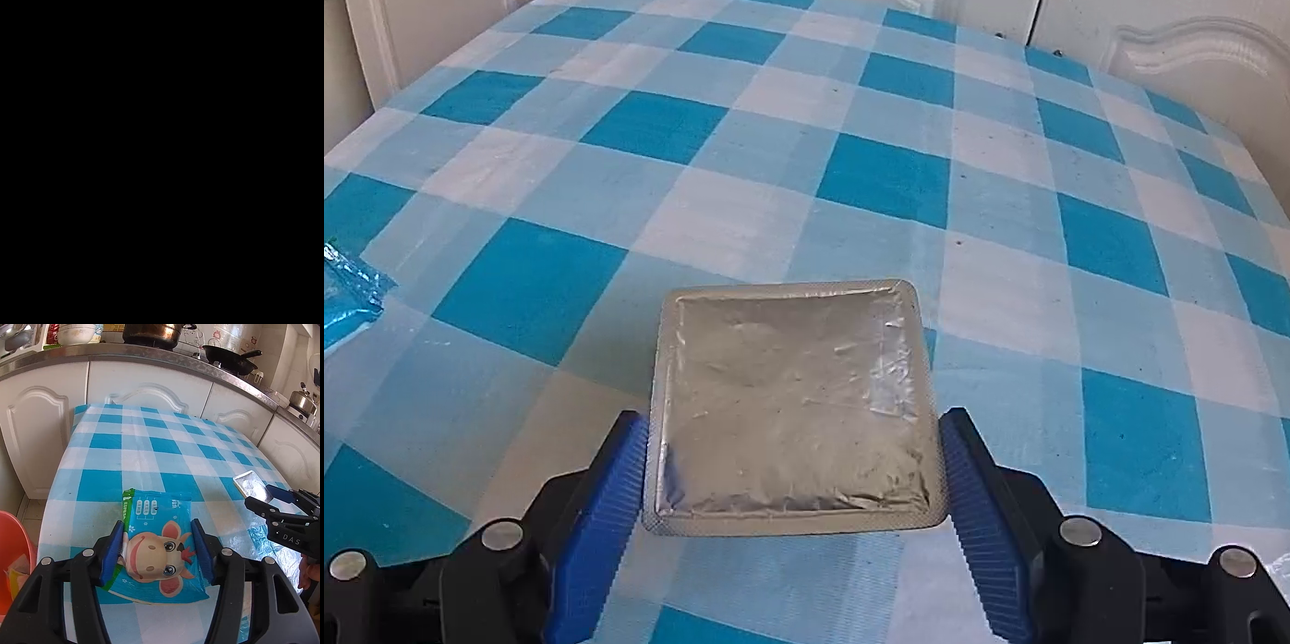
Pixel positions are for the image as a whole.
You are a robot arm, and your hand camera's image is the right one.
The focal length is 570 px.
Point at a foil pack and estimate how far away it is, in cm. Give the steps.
Pixel: (793, 406)
Edge pixels: (652, 415), (932, 403)
Apparent size = √((932 − 652)² + (415 − 403)²) = 280 px
Actual size ≈ 6.1 cm
Distance = focal length × actual size ÷ apparent size = 570 × 6.1 ÷ 280 = 12.4 cm
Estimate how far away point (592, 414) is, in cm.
15.5
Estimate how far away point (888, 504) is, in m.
0.106
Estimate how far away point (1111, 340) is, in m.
0.197
